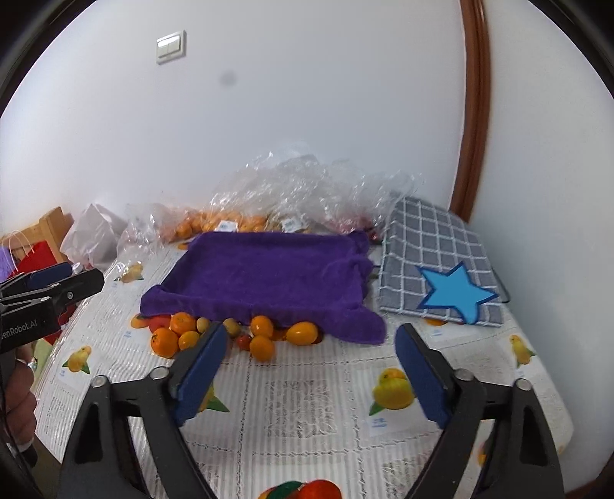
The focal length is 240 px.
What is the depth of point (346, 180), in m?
0.455
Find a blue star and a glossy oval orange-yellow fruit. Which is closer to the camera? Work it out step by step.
Blue star: pixel (453, 290), depth ≈ 35.5 cm
Glossy oval orange-yellow fruit: pixel (303, 333), depth ≈ 29.8 cm
Depths: 29.8 < 35.5
Closer: glossy oval orange-yellow fruit
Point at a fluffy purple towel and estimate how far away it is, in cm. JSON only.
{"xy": [291, 279], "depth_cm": 41.3}
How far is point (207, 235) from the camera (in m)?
0.487
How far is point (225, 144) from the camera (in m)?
0.524
